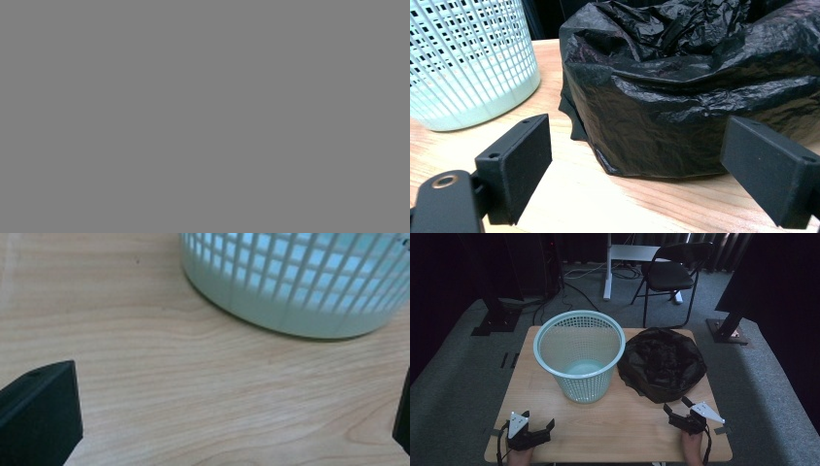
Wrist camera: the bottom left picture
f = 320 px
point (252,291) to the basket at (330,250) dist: 5.3 centimetres
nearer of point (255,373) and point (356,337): point (255,373)
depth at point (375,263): 17.7 centimetres
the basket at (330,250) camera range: 16.9 centimetres
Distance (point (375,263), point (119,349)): 15.3 centimetres
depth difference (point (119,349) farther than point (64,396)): 11.2 centimetres
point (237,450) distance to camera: 15.3 centimetres
